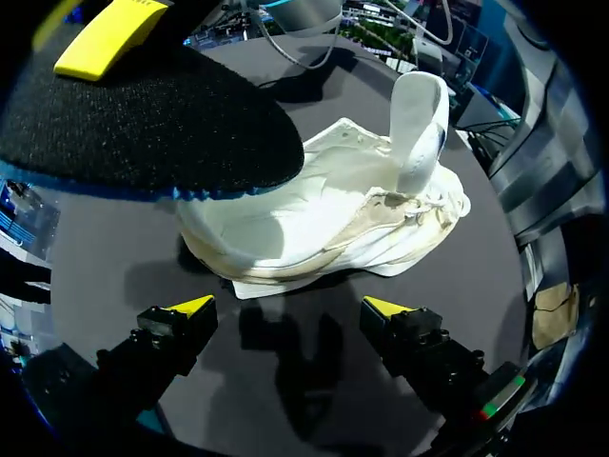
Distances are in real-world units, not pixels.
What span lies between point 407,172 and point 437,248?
0.177 meters

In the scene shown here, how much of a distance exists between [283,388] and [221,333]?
0.084 meters

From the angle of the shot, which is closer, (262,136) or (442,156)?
(262,136)

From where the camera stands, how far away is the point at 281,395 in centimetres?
14.7

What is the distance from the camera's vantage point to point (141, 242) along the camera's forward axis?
8.18 inches

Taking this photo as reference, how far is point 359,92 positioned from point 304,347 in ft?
1.428

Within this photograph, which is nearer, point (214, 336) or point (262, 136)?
point (262, 136)

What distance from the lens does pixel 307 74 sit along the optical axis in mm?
356

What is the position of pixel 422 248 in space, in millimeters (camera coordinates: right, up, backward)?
(115, -18, -160)

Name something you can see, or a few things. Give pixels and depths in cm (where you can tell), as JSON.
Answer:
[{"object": "insole", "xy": [144, 125]}, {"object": "shoe", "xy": [324, 214], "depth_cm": 20.0}]

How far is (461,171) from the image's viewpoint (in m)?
0.254

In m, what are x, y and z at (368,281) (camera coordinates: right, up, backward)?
(0.072, -0.054, -0.193)

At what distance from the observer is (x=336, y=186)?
0.597 feet

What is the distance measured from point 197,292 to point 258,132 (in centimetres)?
18.3

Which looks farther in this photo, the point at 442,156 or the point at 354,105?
the point at 354,105

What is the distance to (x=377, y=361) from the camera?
6.29 inches

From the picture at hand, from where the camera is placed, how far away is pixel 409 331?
0.061 metres

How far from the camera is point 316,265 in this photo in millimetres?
119
